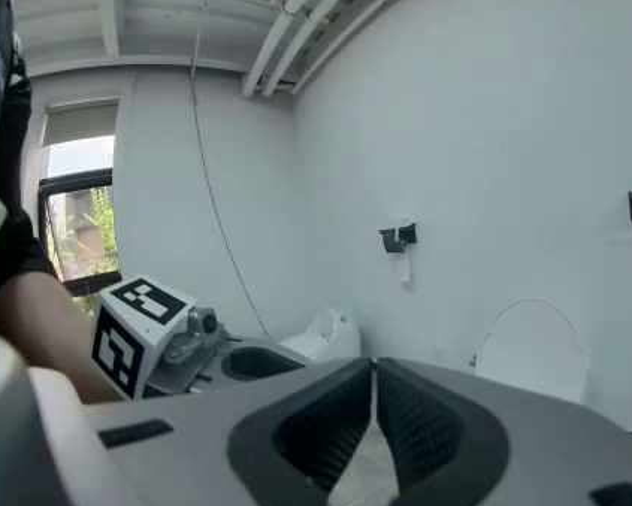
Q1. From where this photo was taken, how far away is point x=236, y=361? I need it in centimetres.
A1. around 19.6cm

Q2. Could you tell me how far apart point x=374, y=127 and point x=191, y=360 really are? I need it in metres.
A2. around 1.402m

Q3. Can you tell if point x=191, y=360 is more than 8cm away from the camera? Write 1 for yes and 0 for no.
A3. 1

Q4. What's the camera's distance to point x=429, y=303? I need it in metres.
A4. around 1.074m

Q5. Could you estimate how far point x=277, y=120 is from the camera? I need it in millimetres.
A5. around 1950mm

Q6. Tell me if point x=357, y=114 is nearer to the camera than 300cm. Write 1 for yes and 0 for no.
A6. 1

